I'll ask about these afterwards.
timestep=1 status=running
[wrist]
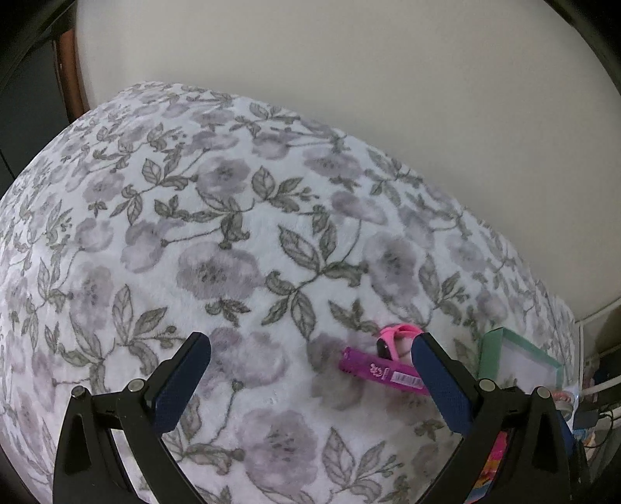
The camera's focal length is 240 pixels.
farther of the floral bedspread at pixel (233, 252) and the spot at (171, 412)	floral bedspread at pixel (233, 252)
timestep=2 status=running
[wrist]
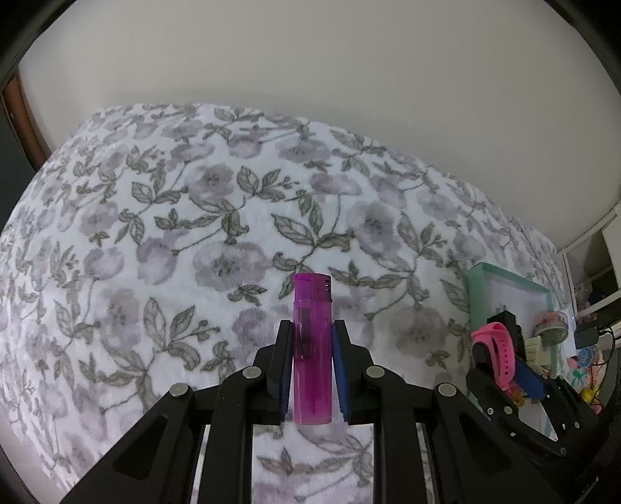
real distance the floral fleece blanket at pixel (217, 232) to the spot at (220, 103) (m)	0.306
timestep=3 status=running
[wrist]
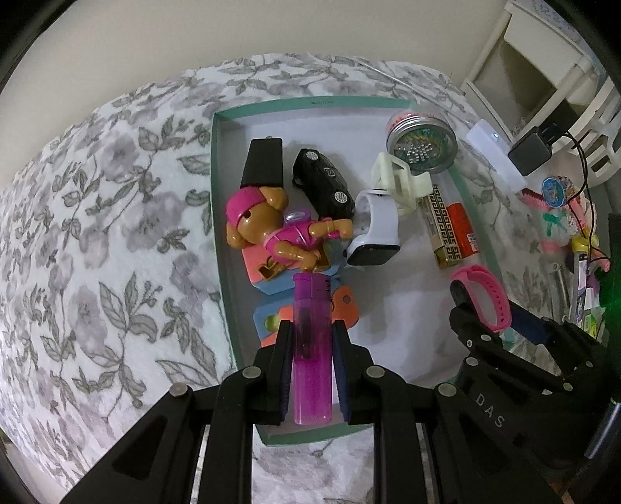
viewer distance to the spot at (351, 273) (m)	0.186
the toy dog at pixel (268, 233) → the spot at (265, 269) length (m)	0.025
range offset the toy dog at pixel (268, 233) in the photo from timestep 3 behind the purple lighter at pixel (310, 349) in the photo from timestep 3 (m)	0.039
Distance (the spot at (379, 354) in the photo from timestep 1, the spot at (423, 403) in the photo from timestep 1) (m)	0.069
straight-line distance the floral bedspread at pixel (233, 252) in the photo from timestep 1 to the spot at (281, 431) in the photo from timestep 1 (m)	0.154
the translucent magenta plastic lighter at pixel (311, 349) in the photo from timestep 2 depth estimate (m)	0.107
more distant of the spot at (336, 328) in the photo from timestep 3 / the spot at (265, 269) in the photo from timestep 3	spot at (265, 269) in the photo from timestep 3
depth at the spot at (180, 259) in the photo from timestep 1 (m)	0.191
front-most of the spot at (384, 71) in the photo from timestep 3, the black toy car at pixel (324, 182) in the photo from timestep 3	black toy car at pixel (324, 182) in the photo from timestep 3
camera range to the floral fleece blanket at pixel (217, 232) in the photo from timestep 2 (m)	0.239
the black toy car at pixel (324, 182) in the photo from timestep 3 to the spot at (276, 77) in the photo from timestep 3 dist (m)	0.221
